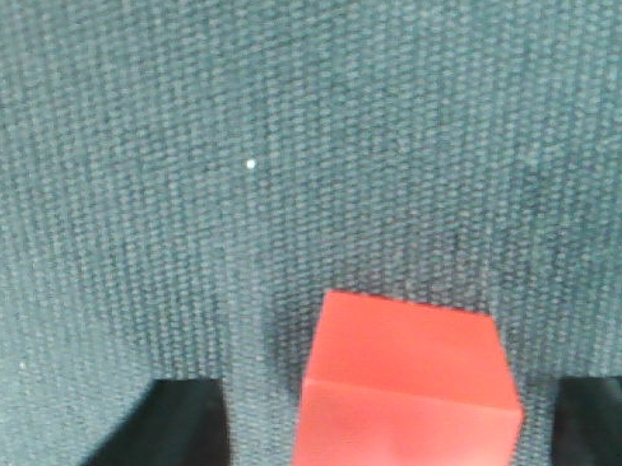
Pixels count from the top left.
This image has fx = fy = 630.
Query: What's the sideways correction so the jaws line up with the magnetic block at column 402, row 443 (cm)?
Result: I'd say 0.3 centimetres to the right.
